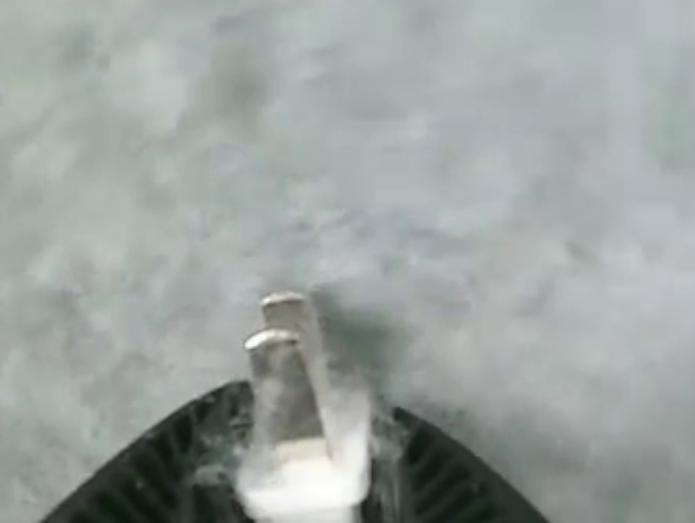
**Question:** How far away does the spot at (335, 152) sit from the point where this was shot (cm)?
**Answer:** 12 cm

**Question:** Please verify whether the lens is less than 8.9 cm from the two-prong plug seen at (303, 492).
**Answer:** no

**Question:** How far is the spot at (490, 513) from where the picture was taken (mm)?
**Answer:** 104 mm

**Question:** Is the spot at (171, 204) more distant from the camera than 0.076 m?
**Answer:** yes

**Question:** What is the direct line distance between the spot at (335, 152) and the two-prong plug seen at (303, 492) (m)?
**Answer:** 0.04 m

